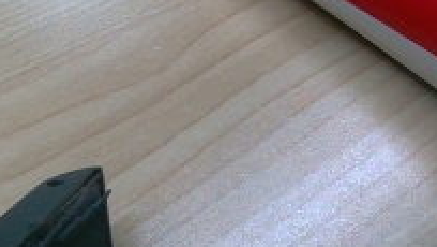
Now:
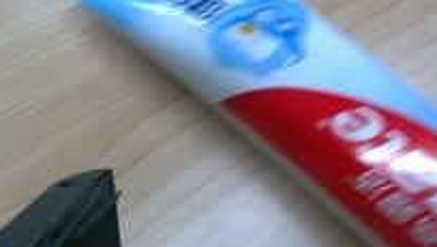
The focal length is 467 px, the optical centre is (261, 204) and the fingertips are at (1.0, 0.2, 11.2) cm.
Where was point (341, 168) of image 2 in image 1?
out of view
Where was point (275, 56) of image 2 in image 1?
out of view
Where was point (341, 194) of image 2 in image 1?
out of view
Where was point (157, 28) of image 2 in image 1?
out of view
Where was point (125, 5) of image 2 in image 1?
out of view
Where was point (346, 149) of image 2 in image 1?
out of view
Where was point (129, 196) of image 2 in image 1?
[205, 100]
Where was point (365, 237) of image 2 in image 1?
out of view
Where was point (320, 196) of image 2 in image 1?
out of view
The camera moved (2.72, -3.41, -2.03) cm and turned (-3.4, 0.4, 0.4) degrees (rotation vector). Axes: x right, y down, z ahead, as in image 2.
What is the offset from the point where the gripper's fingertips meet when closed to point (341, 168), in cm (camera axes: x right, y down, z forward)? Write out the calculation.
Same point in image 1: out of view, so can't triangulate
Depth ≈ 11.7 cm
Right of the camera = (x - centre x) · depth / focal length = (341 - 261) · 11.7 / 467 = 2.0 cm
Down from the camera = (y - centre y) · depth / focal length = (168 - 204) · 11.7 / 467 = -0.9 cm
From the fingertips = (right, down, depth) - fingertips = (2.0, -0.9, 11.7) - (1.0, 0.2, 11.2) = (1.0, -1.1, 0.5) cm
Between the fingers? maybe
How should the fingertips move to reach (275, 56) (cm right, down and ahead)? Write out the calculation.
Same point in image 1: out of view, so can't triangulate
Depth ≈ 12.6 cm
Right of the camera = (x - centre x) · depth / focal length = (275 - 261) · 12.6 / 467 = 0.4 cm
Down from the camera = (y - centre y) · depth / focal length = (56 - 204) · 12.6 / 467 = -4.0 cm
From the fingertips = (right, down, depth) - fingertips = (0.4, -4.0, 12.6) - (1.0, 0.2, 11.2) = (-0.6, -4.2, 1.4) cm
Between the fingers? no
